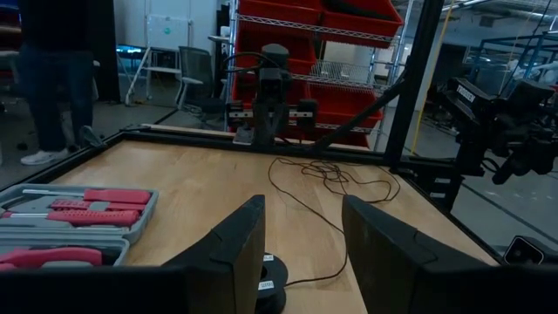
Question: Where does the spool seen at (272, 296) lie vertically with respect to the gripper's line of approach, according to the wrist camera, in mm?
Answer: down 162 mm

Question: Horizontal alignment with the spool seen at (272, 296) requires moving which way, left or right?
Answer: left

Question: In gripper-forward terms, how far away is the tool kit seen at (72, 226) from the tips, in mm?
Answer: about 207 mm

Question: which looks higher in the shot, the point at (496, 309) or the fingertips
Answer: the fingertips

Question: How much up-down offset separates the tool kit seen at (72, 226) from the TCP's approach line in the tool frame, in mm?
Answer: down 145 mm

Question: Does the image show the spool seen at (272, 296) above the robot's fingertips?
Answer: no

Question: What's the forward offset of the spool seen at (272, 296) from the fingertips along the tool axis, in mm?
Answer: about 115 mm

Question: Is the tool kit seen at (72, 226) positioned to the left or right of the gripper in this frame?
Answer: left

